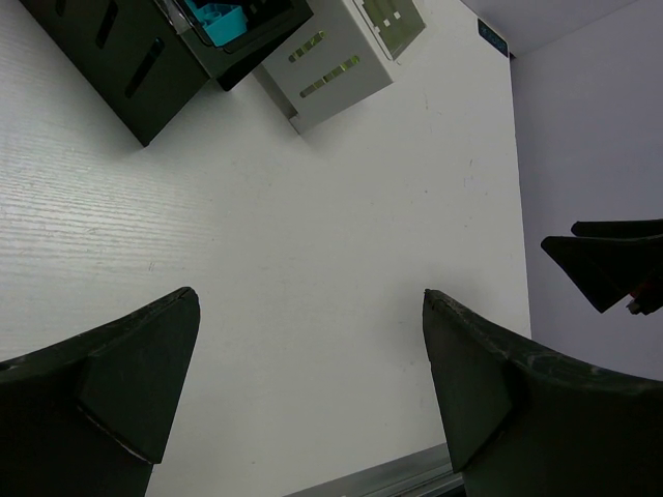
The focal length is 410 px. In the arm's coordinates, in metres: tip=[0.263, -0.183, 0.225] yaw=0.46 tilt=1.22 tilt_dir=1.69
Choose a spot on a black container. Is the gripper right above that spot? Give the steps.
Black container: pixel (114, 62)
Spot straight below the gripper: (131, 316)
Error right in the picture ≈ -0.044 m
Error up in the picture ≈ 0.164 m
Picture right, in the arm's axes = (cos(yaw), sin(yaw)) = (cos(0.46), sin(0.46)) = (0.896, 0.444)
Picture up, in the arm's axes = (-sin(yaw), cos(yaw)) = (-0.444, 0.896)
Move = error right × picture right + error up × picture up = -0.044 × (0.896, 0.444) + 0.164 × (-0.444, 0.896) = (-0.112, 0.127) m
New position = tip + move = (0.263, -0.183) + (-0.112, 0.127) = (0.151, -0.056) m
Length of the move = √((-0.112)² + 0.127²) = 0.169 m
Lined up (within 0.02 m)? 0.169 ≥ 0.02, so no
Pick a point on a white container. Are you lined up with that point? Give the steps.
White container: pixel (332, 66)
Spot straight below the gripper: (131, 316)
Error right in the picture ≈ 0.115 m
Error up in the picture ≈ 0.213 m
Picture right, in the arm's axes = (cos(yaw), sin(yaw)) = (cos(0.46), sin(0.46)) = (0.896, 0.444)
Picture up, in the arm's axes = (-sin(yaw), cos(yaw)) = (-0.444, 0.896)
Move = error right × picture right + error up × picture up = 0.115 × (0.896, 0.444) + 0.213 × (-0.444, 0.896) = (0.008, 0.242) m
New position = tip + move = (0.263, -0.183) + (0.008, 0.242) = (0.271, 0.059) m
Length of the move = √(0.008² + 0.242²) = 0.242 m
Lined up (within 0.02 m)? 0.242 ≥ 0.02, so no
